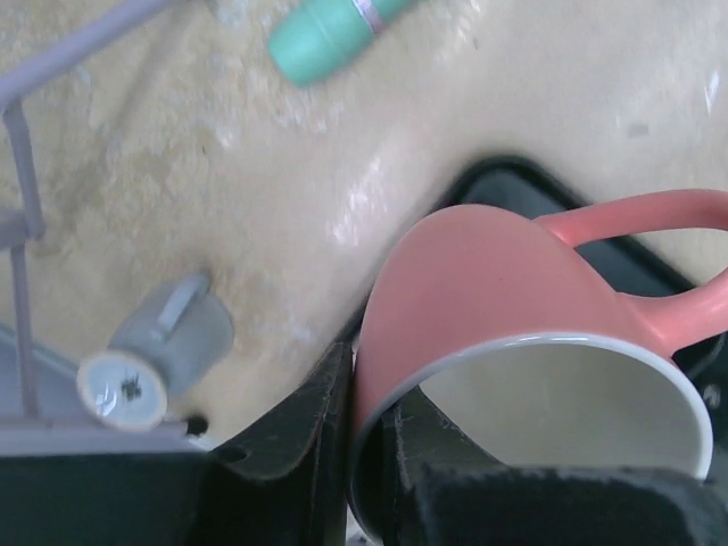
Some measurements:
<question>Depth reading at the spot at <81, 403>? No need to be exact.</question>
<answer>49 cm.</answer>
<question>Depth reading at the spot at <113, 291>? No need to be exact.</question>
<answer>44 cm.</answer>
<question>Depth reading at the spot at <364, 81>? No need to be exact.</question>
<answer>34 cm.</answer>
<question>Depth reading at the spot at <676, 211>? No need to be exact.</question>
<answer>12 cm.</answer>
<question>Depth reading at the spot at <361, 256>? No need to be exact.</question>
<answer>39 cm.</answer>
